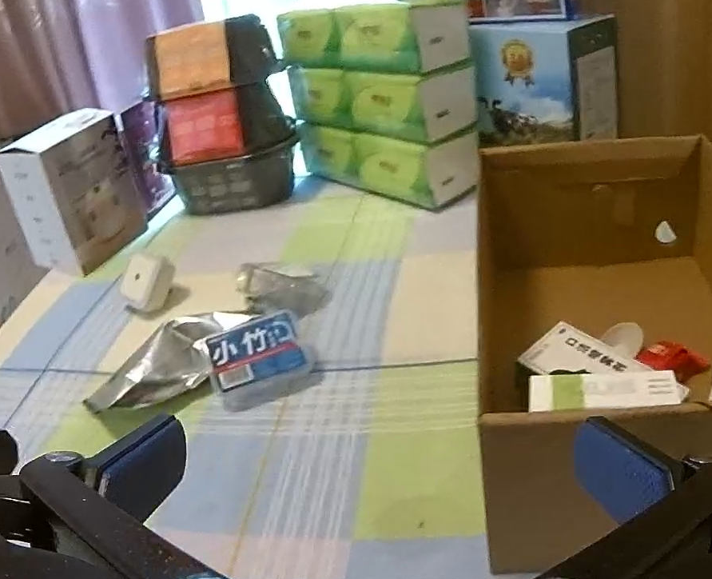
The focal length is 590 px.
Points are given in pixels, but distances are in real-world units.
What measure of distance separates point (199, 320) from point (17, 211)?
1.384 feet

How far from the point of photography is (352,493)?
0.392 m

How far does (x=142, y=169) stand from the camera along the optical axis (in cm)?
81.5

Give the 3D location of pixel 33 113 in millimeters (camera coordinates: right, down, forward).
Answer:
(-1095, -587, 1757)

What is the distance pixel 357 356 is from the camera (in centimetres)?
52.0

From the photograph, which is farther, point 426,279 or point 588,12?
point 588,12

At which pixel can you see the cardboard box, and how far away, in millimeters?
[678,437], 234 millimeters

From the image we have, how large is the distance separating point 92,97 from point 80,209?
3.791 feet

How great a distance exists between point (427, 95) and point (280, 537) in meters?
0.483

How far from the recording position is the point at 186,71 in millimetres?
717

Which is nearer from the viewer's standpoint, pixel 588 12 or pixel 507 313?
pixel 507 313

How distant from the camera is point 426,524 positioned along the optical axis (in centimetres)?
35.9

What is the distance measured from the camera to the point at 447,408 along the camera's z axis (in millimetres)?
447

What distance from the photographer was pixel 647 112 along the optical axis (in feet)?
2.580

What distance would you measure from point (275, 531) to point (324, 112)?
1.881 ft

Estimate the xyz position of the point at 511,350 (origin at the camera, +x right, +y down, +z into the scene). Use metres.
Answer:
(0.126, 0.050, 0.475)

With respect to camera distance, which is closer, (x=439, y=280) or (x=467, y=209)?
(x=439, y=280)

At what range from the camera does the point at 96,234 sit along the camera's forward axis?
746mm
